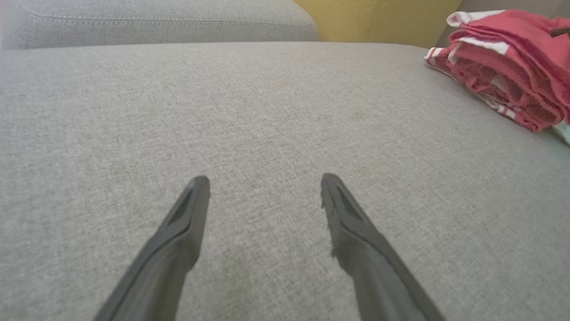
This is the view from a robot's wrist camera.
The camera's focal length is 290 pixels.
Which is the far one, the point at (39,69) or the point at (535,146)?
the point at (535,146)
Say the depth of the point at (364,181).
roughly 6.6 inches
What's the camera's distance to the point at (204,51)?
roughly 10.8 inches
